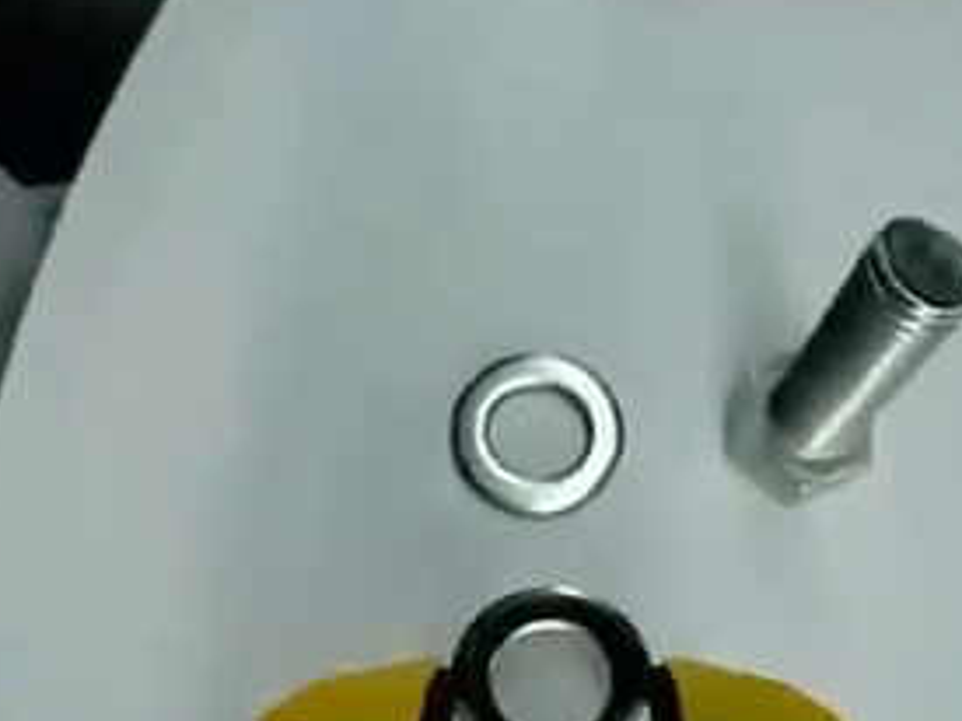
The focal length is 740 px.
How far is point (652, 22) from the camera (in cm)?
23.1
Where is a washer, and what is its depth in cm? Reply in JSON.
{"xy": [533, 376], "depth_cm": 16.3}
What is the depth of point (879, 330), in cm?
10.5
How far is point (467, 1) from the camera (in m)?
0.24
